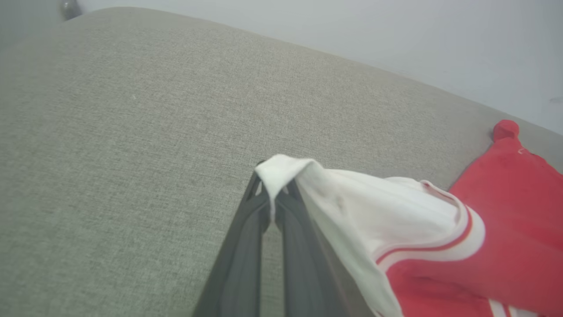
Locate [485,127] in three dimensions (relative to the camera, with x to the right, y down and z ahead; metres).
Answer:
(0.318, -0.039, 0.318)

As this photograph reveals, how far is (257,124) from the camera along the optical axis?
20.7 centimetres

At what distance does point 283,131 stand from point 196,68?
133mm

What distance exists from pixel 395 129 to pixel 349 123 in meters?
0.060

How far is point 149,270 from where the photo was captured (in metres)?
0.123

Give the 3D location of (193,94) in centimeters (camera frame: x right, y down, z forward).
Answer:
(-8.7, -5.8, 21.7)

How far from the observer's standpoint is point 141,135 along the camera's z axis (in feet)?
0.570

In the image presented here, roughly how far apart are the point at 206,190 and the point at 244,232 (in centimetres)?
10.2

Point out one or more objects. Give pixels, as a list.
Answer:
- white sleeve (286, 174)

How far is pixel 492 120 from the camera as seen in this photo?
34.3cm

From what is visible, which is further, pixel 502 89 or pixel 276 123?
pixel 502 89

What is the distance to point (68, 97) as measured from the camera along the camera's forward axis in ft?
0.606

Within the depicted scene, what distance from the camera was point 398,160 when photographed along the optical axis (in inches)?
8.56

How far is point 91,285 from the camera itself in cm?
11.2

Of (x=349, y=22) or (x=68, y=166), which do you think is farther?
(x=349, y=22)

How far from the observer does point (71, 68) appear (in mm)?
211

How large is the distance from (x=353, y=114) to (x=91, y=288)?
0.263 m
